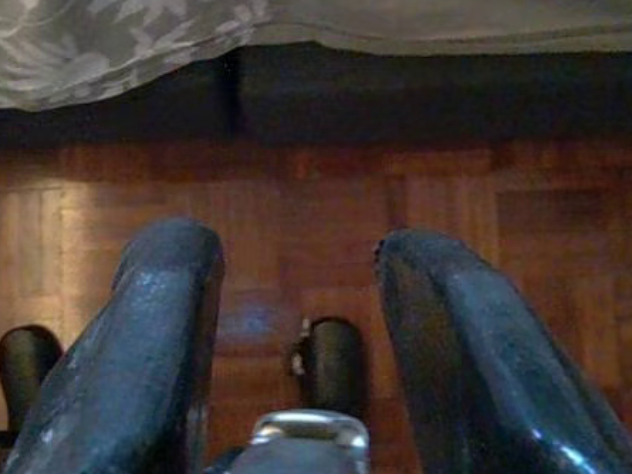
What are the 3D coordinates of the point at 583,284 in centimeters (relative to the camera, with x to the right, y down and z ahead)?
(31.4, 5.5, 69.2)

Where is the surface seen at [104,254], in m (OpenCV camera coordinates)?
(-0.253, 0.021, 0.663)

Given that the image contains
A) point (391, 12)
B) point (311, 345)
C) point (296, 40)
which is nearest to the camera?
point (391, 12)

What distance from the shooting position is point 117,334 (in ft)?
0.200

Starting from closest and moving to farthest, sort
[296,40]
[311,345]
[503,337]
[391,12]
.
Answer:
[503,337] → [391,12] → [296,40] → [311,345]

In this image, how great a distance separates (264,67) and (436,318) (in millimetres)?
390

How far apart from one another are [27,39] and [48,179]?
36.5 cm

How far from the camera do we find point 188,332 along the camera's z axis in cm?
6.3

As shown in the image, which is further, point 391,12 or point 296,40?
point 296,40

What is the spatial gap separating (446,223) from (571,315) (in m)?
0.182

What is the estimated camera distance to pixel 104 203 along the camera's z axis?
665mm

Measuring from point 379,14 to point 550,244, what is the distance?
428mm

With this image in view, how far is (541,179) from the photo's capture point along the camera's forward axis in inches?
27.27

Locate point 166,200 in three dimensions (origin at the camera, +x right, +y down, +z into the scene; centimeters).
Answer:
(-18.0, -4.4, 66.9)

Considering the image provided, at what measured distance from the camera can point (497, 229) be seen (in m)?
0.689

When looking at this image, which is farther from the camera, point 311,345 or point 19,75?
point 311,345

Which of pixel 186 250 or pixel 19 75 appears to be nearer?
pixel 186 250

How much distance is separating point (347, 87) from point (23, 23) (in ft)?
0.758

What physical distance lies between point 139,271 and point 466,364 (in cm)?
4.1

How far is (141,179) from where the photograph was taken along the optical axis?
66.8 centimetres

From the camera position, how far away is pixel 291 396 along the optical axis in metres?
0.673

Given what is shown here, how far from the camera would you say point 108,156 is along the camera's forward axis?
668 mm

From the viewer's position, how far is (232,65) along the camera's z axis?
1.489 feet
